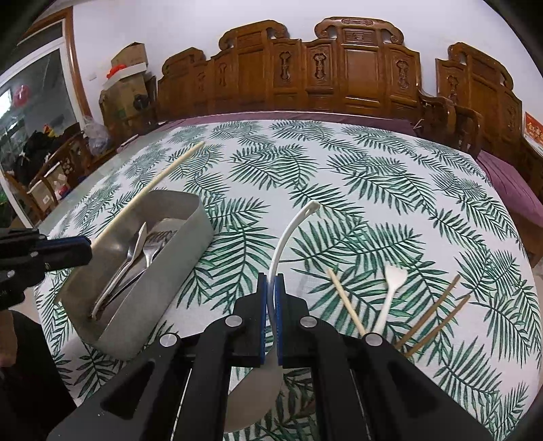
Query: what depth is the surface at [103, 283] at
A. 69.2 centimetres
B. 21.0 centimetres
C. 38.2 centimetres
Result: B
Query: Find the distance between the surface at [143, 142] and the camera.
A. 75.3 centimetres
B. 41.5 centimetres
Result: A
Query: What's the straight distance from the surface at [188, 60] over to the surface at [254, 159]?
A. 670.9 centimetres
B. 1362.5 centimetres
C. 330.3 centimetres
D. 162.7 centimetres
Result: D
